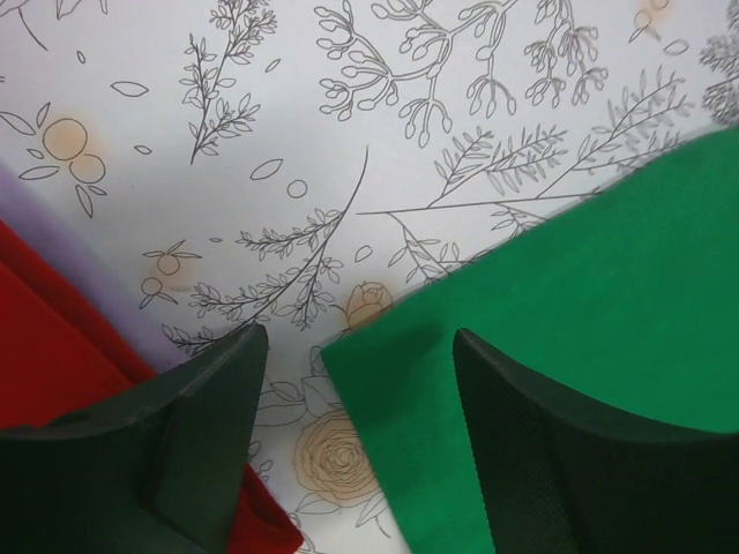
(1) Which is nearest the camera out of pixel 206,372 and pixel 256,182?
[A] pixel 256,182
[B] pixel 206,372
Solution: B
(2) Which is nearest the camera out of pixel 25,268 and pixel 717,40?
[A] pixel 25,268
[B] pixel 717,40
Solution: A
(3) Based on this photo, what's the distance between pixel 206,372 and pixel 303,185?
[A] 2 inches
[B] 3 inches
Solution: B
